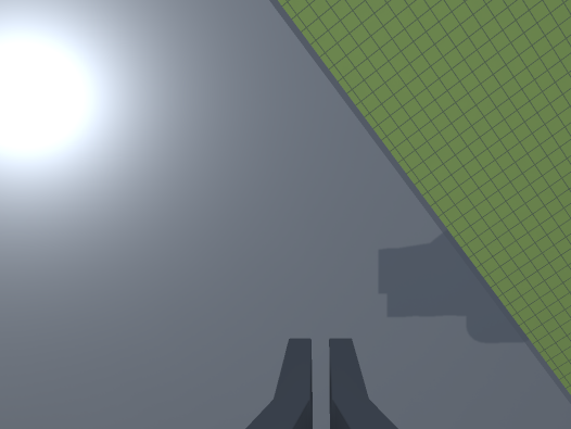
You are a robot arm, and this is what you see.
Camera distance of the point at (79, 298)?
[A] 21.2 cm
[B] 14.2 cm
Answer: [A] 21.2 cm
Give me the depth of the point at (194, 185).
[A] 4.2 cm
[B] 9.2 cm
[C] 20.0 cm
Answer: [C] 20.0 cm
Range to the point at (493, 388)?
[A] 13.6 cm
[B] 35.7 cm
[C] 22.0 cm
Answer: [C] 22.0 cm
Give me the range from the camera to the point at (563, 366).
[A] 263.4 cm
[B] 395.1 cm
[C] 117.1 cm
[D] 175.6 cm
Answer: [C] 117.1 cm
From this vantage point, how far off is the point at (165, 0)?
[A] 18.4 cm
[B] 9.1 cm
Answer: [A] 18.4 cm
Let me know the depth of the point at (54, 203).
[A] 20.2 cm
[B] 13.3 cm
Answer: [A] 20.2 cm
